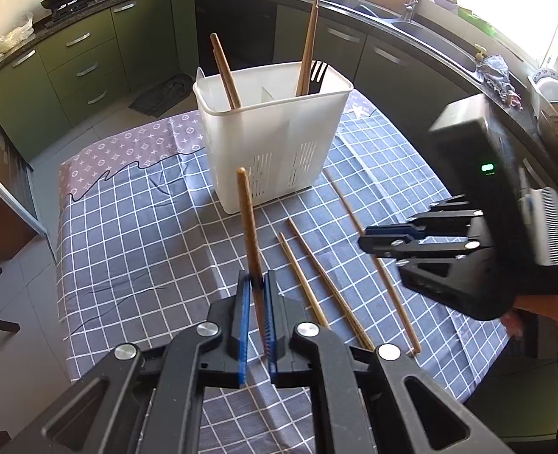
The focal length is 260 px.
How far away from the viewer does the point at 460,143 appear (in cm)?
8.2

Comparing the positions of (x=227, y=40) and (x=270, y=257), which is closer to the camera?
(x=270, y=257)

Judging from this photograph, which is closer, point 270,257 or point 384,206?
point 270,257

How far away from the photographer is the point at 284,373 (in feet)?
0.224

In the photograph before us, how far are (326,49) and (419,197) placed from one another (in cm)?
73.2

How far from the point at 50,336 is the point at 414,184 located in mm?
1383

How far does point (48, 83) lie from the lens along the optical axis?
2.771 ft

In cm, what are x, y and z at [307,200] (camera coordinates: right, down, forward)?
(3.7, -3.5, 34.0)

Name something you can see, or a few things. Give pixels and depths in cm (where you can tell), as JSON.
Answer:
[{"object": "white slotted utensil holder", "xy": [274, 137], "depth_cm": 22.8}, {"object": "brown chopstick", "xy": [248, 226]}]

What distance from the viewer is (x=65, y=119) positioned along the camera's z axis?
1.110 meters

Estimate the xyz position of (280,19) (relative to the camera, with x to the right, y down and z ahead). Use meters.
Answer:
(0.026, -0.824, 0.805)

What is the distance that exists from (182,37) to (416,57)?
1.431 m

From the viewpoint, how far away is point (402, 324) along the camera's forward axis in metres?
0.273

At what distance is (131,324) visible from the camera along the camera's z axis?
0.238m

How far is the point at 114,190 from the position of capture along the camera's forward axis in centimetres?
31.5

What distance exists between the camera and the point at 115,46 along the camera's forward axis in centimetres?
104.1

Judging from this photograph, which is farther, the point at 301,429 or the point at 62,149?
the point at 62,149

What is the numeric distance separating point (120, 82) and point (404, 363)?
1.863 meters
